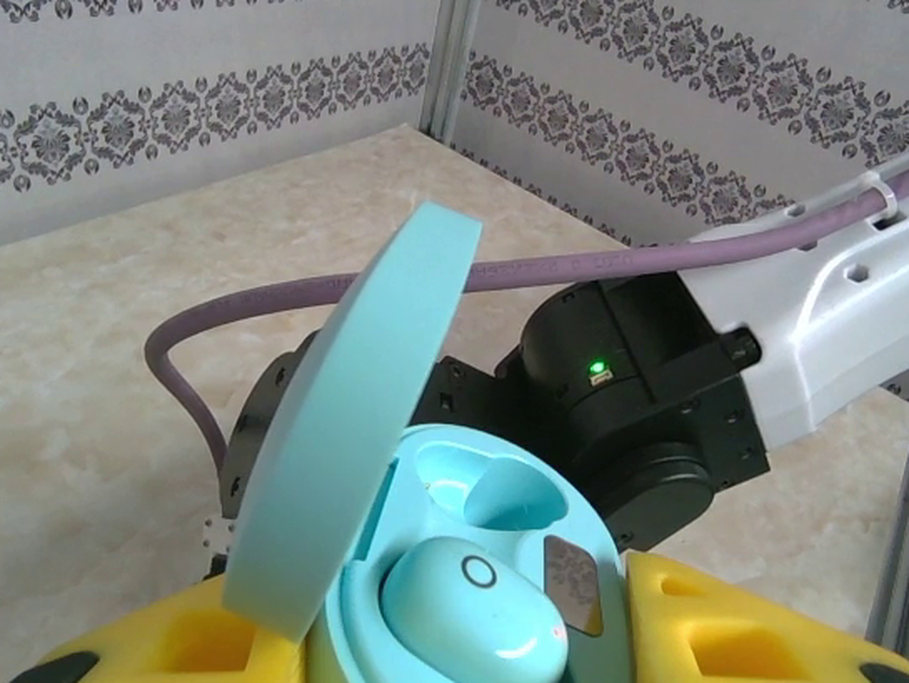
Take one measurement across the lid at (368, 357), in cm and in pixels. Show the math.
True span ≈ 5.1 cm
Opposite edges: (254, 619), (434, 206)
Span in pixels = √((434 − 254)² + (619 − 206)²) = 451 px
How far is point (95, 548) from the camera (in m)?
0.375
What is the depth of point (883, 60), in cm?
62.2
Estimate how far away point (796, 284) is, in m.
0.190
